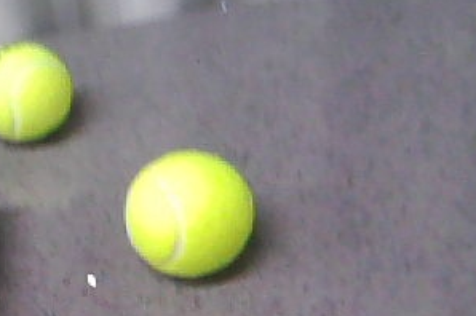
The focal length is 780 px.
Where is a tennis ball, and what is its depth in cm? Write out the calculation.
Position in the image: (190, 198)
Edges: (125, 213), (253, 213)
Size in the image = 253 - 125 = 128 px
Actual size ≈ 6.6 cm
Depth = focal length × actual size / size in the image = 780 × 6.6 / 128 = 40.2 cm
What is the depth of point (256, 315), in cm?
39.8
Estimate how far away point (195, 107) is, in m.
0.54
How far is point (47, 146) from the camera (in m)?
0.54
